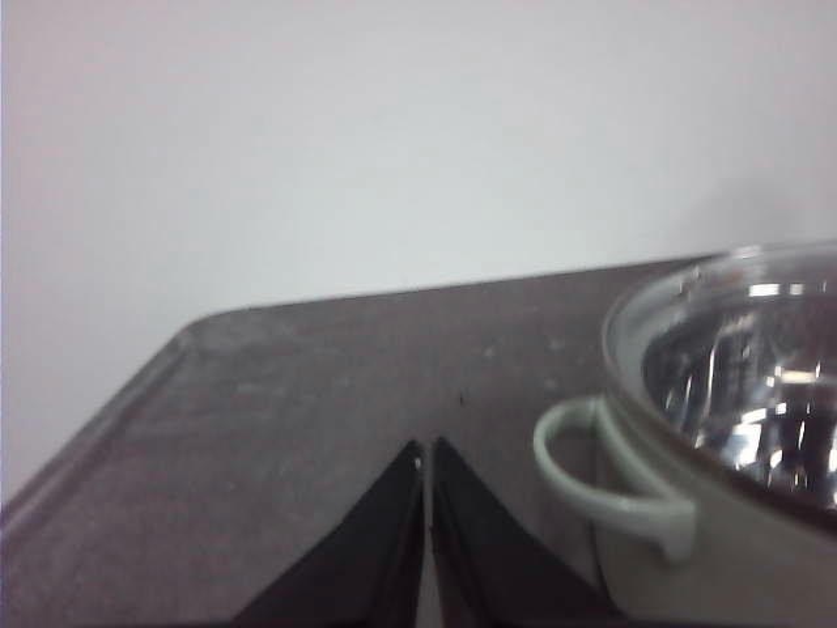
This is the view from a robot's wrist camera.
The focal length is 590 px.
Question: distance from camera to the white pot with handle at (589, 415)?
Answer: 26.1cm.

